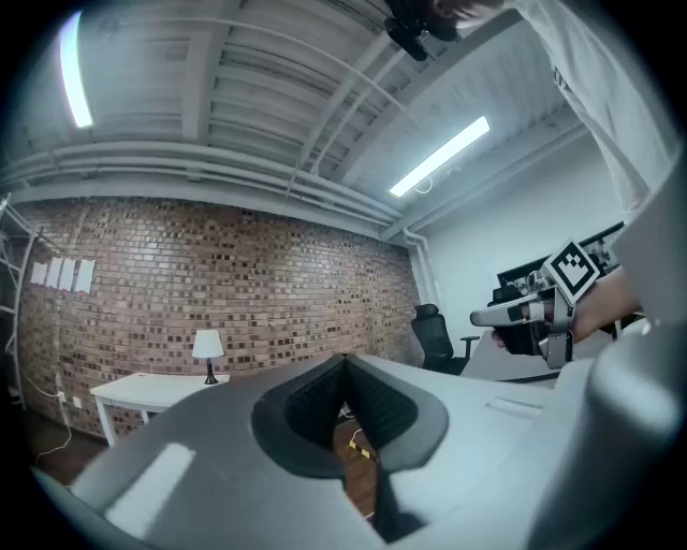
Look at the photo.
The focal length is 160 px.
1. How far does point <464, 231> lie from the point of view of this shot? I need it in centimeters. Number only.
223.1
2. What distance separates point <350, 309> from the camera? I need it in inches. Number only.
75.6
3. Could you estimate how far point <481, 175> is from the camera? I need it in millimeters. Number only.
1434
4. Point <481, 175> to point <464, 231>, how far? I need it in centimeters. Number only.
99.0
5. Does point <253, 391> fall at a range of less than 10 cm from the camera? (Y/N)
Y
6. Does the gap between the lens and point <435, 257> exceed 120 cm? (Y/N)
Y
